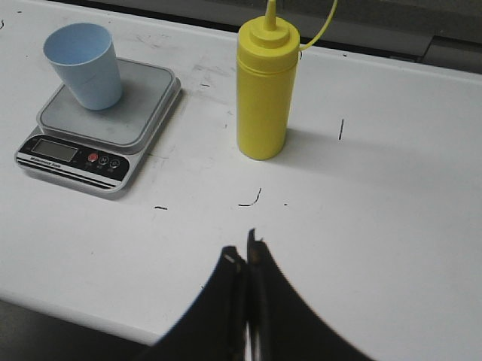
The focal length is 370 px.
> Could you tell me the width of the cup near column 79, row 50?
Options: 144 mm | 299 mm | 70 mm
70 mm
